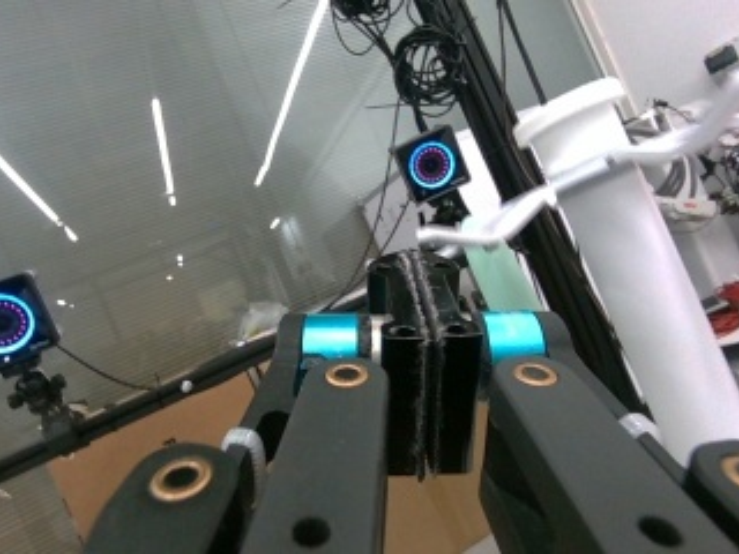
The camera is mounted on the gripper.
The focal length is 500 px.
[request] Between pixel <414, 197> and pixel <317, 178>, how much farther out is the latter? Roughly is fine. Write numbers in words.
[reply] one hundred sixty-six centimetres
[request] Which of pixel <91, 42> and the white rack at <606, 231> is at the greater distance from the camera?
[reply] pixel <91, 42>
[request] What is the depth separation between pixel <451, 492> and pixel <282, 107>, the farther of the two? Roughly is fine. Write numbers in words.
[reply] eighty-nine centimetres
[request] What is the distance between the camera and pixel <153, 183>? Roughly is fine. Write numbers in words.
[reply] two hundred thirty-nine centimetres
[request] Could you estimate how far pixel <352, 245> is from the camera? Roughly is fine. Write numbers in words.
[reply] two hundred seventy-four centimetres
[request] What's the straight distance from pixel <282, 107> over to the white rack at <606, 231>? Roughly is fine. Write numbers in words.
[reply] two hundred seventy-seven centimetres
